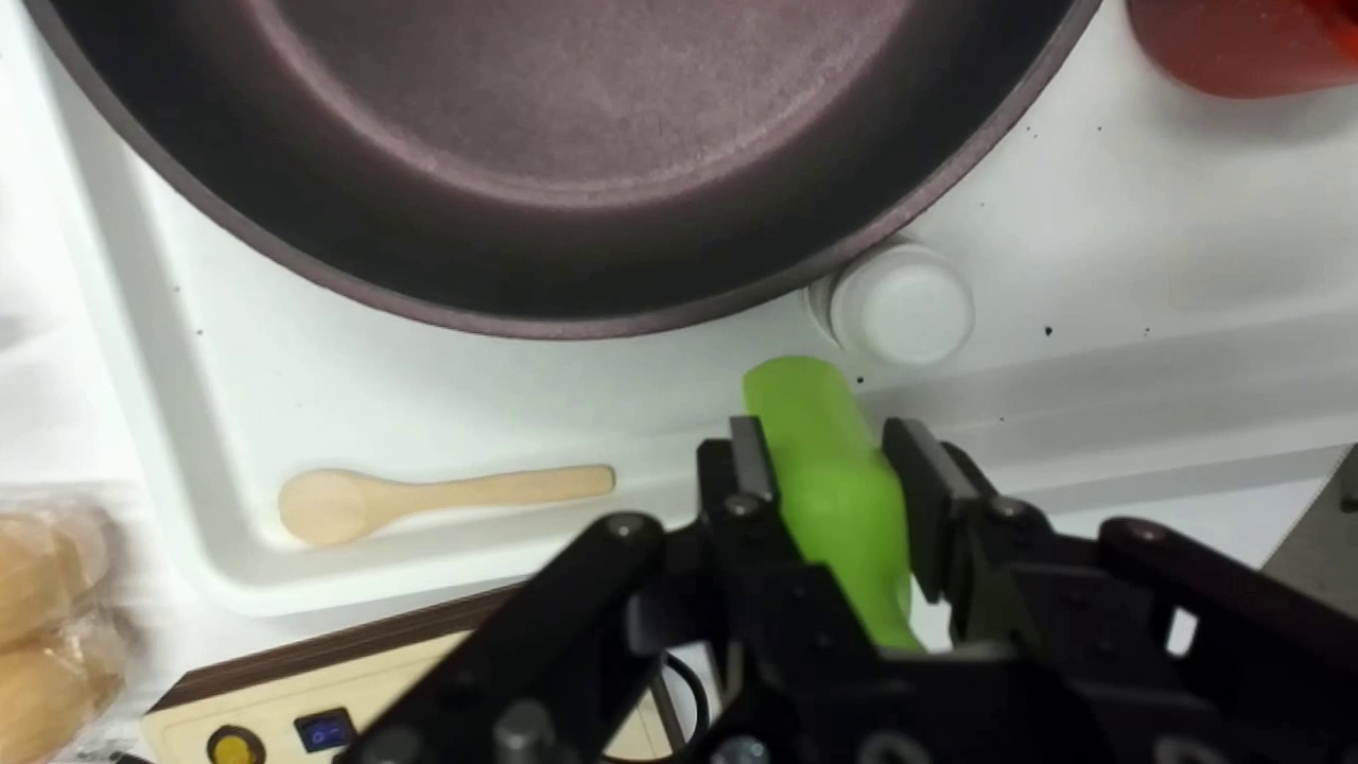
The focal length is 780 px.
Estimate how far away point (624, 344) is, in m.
0.280
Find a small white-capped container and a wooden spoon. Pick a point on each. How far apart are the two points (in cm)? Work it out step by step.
Small white-capped container: pixel (906, 307), depth ~ 20.5 cm
Wooden spoon: pixel (338, 507), depth ~ 29.5 cm
Gap across the image ~ 20.0 cm
Depth gap = 29.5 - 20.5 = 9.0 cm
Total distance = sqrt(gap across the image**2 + depth gap**2) = sqrt(20.0**2 + 9.0**2) = 21.9 cm
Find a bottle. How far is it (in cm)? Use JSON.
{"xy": [834, 468], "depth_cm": 15.3}
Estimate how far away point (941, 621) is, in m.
0.286
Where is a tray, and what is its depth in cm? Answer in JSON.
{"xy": [159, 445], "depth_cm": 27.6}
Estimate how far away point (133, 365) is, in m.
0.270
